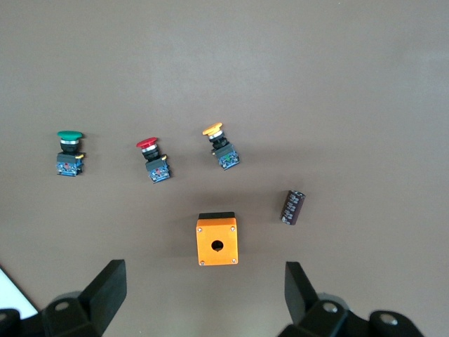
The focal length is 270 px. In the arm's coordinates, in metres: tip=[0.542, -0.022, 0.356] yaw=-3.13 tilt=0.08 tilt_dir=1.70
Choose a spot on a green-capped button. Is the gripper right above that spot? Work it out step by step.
Green-capped button: pixel (69, 151)
Where the gripper would land: (216, 164)
Error right in the image ≈ -0.265 m
Error up in the image ≈ 0.033 m
Image right, in the arm's axes = (cos(yaw), sin(yaw)) = (cos(-3.13), sin(-3.13)) = (-1.000, -0.012)
Image up, in the arm's axes = (-sin(yaw), cos(yaw)) = (0.012, -1.000)
Move = error right × image right + error up × image up = -0.265 × (-1.000, -0.012) + 0.033 × (0.012, -1.000) = (0.265, -0.030) m
Goal = tip + move = (0.542, -0.022) + (0.265, -0.030) = (0.807, -0.052) m
Length of the move = √(0.265² + (-0.030)²) = 0.267 m
Lined up (within 0.02 m)? 0.267 ≥ 0.02, so no
